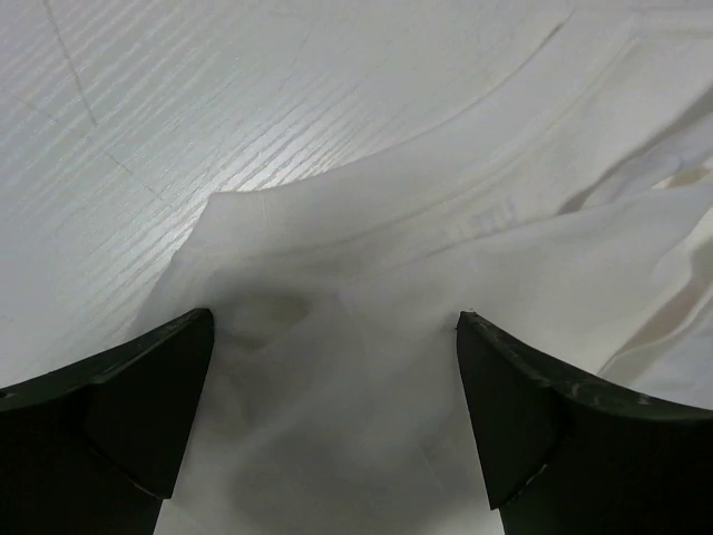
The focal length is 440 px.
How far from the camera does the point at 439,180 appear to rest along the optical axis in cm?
16.5

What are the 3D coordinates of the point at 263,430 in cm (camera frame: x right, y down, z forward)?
(-3.0, 5.7, 15.6)

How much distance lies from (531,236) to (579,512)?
0.380 feet

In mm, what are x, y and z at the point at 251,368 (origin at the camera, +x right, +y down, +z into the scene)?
(-35, 34, 156)

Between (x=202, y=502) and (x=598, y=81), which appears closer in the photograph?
(x=202, y=502)

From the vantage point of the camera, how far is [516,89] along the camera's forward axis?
174 millimetres

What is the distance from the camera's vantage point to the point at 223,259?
15.1 cm

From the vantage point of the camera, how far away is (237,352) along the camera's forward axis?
0.156 m

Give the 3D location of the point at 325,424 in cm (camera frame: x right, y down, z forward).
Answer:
(-0.8, 5.5, 15.8)

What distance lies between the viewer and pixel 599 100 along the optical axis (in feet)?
0.590

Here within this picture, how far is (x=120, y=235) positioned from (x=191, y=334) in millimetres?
49

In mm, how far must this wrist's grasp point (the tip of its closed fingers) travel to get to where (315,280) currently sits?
17

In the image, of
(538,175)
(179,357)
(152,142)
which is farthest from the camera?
(538,175)

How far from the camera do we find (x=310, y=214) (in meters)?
0.157

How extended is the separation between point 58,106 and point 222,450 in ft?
0.429

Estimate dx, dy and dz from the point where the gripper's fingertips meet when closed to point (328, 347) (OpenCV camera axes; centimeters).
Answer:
(-0.2, 1.0, 0.8)

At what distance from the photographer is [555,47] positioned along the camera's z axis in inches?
6.91

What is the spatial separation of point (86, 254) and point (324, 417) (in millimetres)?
101

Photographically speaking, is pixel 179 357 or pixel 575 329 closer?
pixel 179 357

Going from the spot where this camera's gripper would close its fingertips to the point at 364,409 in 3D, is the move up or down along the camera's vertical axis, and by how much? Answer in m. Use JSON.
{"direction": "down", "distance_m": 0.034}

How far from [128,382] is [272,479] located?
0.085 meters

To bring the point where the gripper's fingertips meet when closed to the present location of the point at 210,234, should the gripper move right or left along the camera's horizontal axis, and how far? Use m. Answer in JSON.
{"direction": "left", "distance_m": 0.043}

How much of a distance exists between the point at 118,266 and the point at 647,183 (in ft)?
0.687

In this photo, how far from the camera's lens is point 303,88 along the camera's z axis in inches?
6.27

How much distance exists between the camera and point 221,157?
0.155 m

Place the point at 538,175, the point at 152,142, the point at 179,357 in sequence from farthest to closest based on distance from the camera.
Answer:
1. the point at 538,175
2. the point at 152,142
3. the point at 179,357
